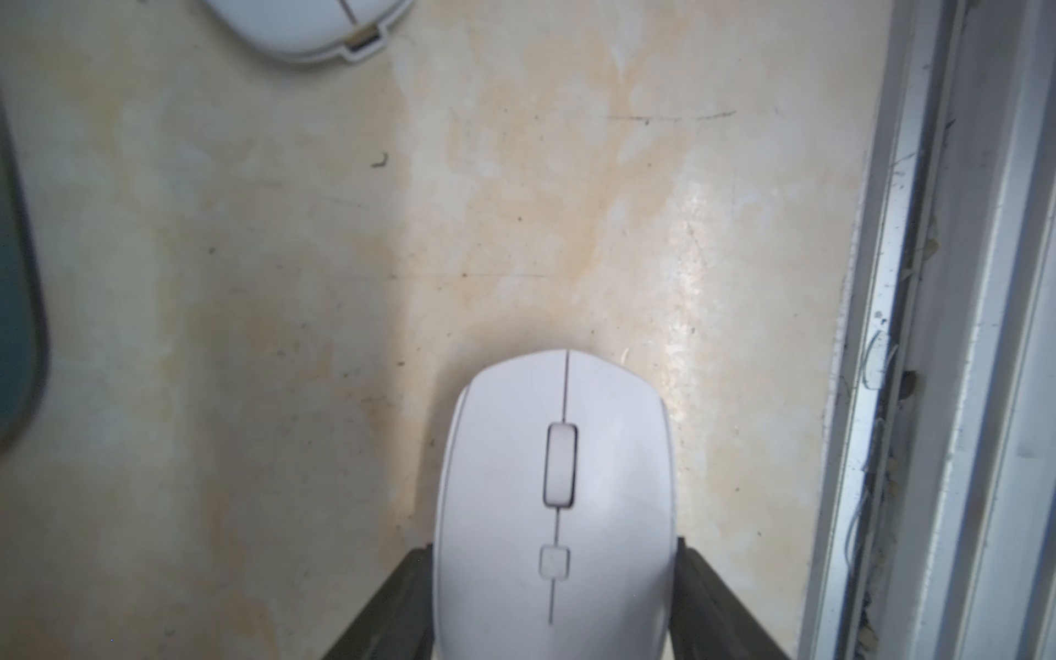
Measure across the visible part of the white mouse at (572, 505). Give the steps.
Actual size ~ 5.1 cm
Endpoints: (438, 505), (675, 505)
Apparent size = 675 - 438 = 237 px
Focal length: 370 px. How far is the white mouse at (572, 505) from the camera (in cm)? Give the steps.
Depth = focal length * actual size / apparent size = 370 * 5.1 / 237 = 8.0 cm
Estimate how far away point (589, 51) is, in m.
0.10
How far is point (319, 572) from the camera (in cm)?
10.8
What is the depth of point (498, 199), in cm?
10.0
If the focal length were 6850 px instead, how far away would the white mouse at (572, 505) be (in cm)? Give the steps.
Depth = focal length * actual size / apparent size = 6850 * 5.1 / 237 = 147.4 cm
